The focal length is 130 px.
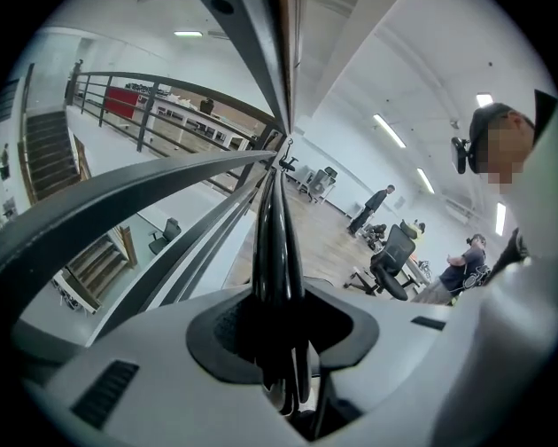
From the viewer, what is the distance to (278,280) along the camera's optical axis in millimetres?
84

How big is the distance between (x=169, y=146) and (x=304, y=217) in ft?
8.958

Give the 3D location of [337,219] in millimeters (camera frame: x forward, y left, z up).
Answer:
(3888, -1799, 115)

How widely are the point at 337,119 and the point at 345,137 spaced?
636mm

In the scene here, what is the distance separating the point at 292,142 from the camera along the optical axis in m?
3.718

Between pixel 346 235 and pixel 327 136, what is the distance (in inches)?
125.58

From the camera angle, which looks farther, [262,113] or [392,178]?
[392,178]

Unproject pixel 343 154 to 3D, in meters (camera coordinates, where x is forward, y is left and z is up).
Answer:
(3.978, -2.191, 2.330)

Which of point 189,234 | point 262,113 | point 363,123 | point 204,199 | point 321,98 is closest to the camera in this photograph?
point 189,234

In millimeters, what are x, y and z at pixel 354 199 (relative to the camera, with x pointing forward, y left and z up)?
(4768, -2961, 938)

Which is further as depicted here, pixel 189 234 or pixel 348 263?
pixel 348 263

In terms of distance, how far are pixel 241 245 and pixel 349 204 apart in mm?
5024

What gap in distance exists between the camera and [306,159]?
13.710ft

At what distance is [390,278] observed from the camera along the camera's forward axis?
1216 mm

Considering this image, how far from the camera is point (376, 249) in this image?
3700 mm

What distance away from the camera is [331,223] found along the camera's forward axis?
126.77 inches

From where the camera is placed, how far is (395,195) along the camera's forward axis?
4.397 m

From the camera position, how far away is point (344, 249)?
2374 mm

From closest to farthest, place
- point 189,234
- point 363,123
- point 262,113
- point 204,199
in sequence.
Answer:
point 189,234 < point 262,113 < point 204,199 < point 363,123

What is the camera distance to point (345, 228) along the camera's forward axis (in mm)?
3599

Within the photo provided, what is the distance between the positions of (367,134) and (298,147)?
2423 millimetres

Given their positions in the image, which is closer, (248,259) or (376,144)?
(248,259)

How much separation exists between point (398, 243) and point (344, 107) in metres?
4.332
